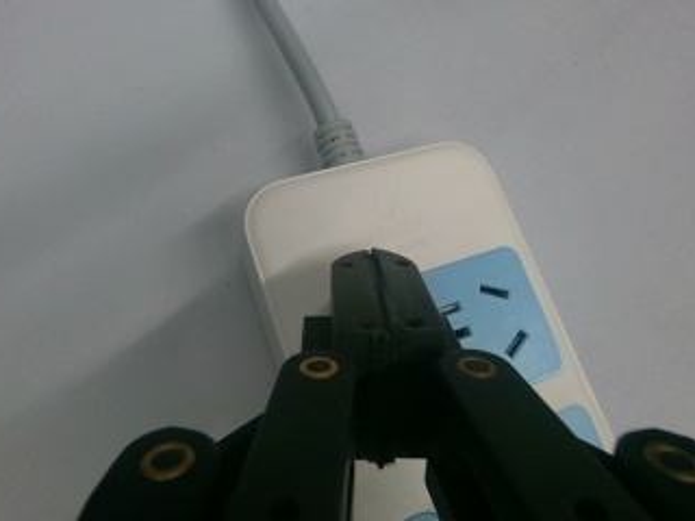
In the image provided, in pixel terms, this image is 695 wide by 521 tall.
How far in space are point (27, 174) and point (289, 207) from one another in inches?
3.14

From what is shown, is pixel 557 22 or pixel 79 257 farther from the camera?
pixel 557 22

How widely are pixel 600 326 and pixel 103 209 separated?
0.529 ft

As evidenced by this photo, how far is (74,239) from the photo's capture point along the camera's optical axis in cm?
12.9

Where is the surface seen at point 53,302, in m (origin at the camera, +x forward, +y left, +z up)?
(0.123, 0.080, -0.011)

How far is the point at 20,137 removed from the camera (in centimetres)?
13.3

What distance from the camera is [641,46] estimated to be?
0.200 meters

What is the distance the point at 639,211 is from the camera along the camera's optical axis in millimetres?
177

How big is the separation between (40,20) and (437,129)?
0.135m

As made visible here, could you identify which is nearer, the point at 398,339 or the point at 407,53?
the point at 398,339

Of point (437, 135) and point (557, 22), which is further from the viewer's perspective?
point (557, 22)

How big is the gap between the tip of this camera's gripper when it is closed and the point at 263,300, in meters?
0.025

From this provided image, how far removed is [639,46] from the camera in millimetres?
200

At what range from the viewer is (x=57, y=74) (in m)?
0.141

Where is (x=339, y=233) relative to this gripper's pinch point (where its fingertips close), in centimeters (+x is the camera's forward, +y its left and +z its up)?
(0.5, 0.6, 1.4)

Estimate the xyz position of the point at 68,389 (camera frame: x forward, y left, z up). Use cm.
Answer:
(11.9, 7.3, -3.4)

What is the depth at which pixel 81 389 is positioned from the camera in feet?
0.392

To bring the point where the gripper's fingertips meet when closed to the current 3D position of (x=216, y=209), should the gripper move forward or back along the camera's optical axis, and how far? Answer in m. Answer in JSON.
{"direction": "forward", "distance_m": 0.026}

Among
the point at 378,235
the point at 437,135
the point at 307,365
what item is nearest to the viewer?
the point at 307,365

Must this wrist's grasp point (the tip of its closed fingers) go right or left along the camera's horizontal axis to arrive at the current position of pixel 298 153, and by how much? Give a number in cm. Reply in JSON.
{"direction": "left", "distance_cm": 2.0}

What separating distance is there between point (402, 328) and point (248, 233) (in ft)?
0.183

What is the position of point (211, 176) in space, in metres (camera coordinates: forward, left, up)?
(0.143, 0.042, 0.026)

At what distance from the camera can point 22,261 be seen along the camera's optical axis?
0.409 feet

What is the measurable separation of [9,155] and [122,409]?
0.265 ft

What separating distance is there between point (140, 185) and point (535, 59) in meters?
0.154

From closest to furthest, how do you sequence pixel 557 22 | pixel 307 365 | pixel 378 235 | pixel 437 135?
pixel 307 365 → pixel 378 235 → pixel 437 135 → pixel 557 22

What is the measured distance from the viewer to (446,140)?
0.547 feet
